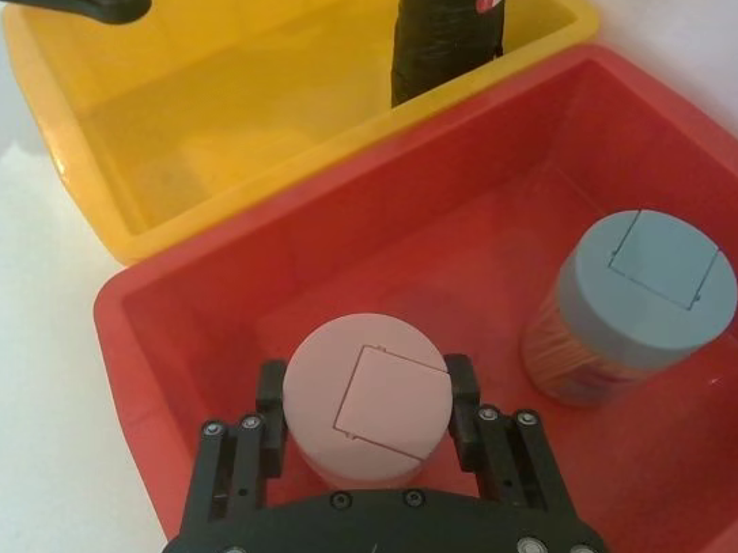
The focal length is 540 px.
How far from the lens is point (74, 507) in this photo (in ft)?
0.715

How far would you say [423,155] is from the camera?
0.220m

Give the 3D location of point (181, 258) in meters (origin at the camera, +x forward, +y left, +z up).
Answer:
(0.189, 0.067, 0.006)

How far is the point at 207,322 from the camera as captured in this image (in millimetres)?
224

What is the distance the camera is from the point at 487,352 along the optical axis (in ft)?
0.789

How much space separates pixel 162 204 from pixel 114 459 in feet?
0.433

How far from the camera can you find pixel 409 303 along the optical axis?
0.252m

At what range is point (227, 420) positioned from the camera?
229 millimetres

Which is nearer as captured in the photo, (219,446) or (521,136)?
(219,446)

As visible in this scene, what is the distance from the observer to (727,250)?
0.719 feet

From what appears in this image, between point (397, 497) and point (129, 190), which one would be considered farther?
point (129, 190)

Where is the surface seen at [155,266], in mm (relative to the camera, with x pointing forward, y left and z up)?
(187, 76, 3)

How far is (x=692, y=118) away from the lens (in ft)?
0.706

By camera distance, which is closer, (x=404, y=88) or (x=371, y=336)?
(x=371, y=336)

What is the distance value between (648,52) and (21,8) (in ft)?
0.972

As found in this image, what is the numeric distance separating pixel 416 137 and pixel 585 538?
0.153m

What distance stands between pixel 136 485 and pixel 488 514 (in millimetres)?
170

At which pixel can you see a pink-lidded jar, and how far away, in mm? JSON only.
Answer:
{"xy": [366, 402], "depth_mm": 159}
